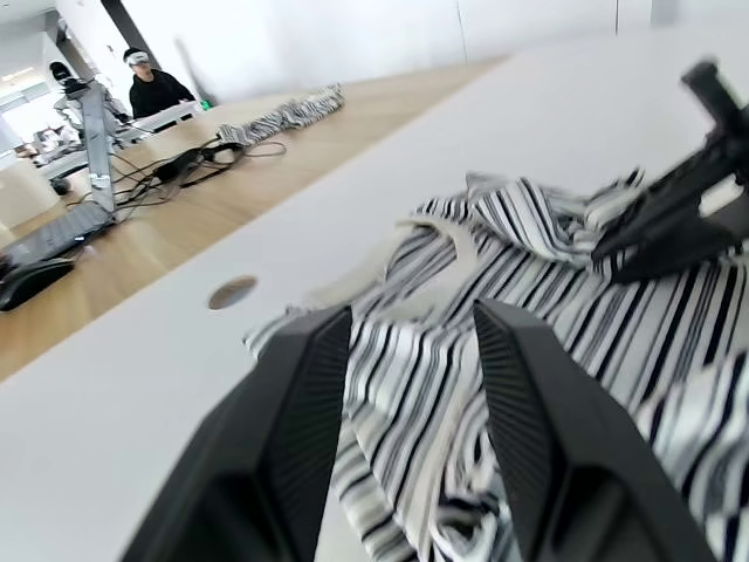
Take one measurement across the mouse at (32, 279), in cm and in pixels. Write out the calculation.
Actual size ~ 4.5 cm
Edge pixels: (23, 265), (39, 290)
Size in pixels = sqrt((39 - 23)**2 + (290 - 265)**2) = 30 px
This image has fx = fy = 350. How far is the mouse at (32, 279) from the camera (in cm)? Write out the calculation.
Depth = focal length * actual size / size in pixels = 350 * 4.5 / 30 = 52.5 cm
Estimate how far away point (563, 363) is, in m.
0.07
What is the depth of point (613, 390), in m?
0.16
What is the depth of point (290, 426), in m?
0.06
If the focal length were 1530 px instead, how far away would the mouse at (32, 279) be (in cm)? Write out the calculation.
Depth = focal length * actual size / size in pixels = 1530 * 4.5 / 30 = 229.5 cm
